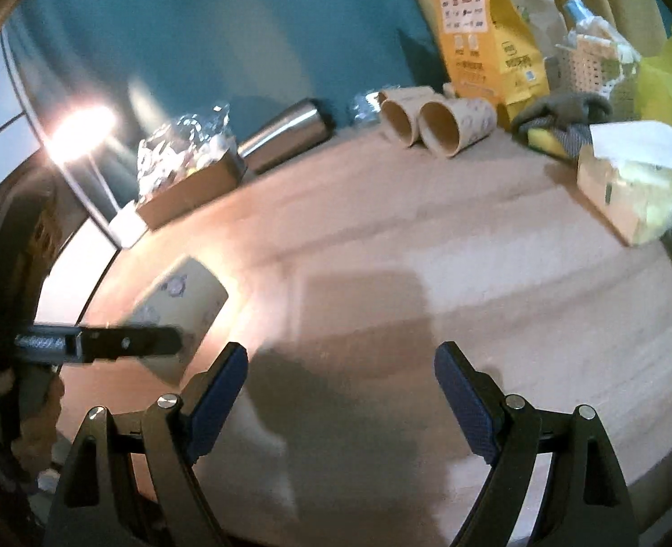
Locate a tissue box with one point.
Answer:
(628, 184)

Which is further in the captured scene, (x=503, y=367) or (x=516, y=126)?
(x=516, y=126)

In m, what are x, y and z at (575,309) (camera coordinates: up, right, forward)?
(-0.024, 0.153, 0.127)

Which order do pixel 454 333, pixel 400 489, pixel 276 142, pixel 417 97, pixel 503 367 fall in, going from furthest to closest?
pixel 276 142, pixel 417 97, pixel 454 333, pixel 503 367, pixel 400 489

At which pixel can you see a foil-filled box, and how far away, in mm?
(187, 166), 453 mm

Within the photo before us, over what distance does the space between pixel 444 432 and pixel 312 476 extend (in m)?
0.08

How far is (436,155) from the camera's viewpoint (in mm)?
299

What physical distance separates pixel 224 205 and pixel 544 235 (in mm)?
450

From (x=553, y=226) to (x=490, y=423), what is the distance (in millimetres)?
188

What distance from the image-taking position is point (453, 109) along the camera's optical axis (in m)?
0.23

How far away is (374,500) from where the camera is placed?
110 millimetres

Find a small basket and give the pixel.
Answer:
[588, 67]

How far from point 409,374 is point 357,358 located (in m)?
0.04

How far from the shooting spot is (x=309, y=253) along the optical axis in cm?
26.3

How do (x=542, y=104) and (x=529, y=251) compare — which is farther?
(x=542, y=104)

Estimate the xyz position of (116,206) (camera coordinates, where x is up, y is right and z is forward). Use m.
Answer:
(0.162, -0.551, 0.518)

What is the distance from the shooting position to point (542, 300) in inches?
5.63

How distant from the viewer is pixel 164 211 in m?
0.48

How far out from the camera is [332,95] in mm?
449

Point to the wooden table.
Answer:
(435,266)

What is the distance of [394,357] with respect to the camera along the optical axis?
6.49 inches
